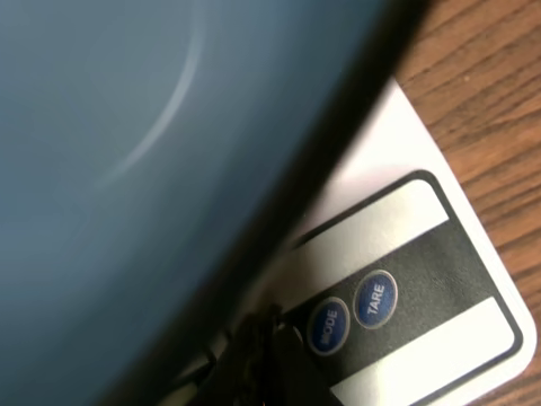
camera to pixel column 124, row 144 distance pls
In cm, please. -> around 9.9cm
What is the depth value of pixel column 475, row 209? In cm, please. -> around 11.4cm
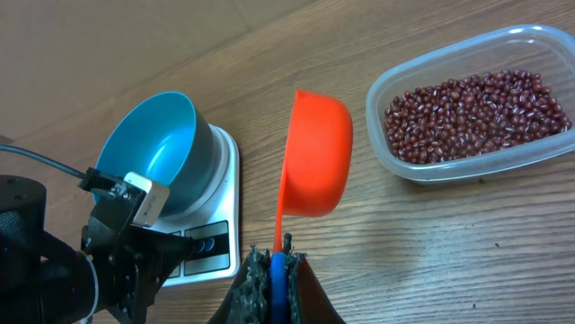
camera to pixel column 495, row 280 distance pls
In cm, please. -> around 23.2cm
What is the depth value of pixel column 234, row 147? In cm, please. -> around 40.2cm
